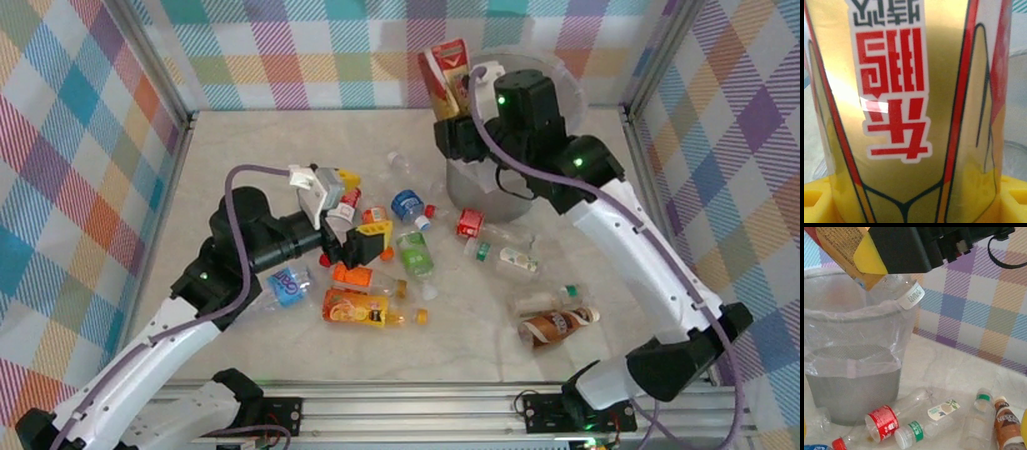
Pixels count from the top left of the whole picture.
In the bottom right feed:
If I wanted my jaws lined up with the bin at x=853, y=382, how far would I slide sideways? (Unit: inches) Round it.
left by 4 inches
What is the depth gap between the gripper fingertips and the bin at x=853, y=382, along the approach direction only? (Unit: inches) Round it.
around 10 inches
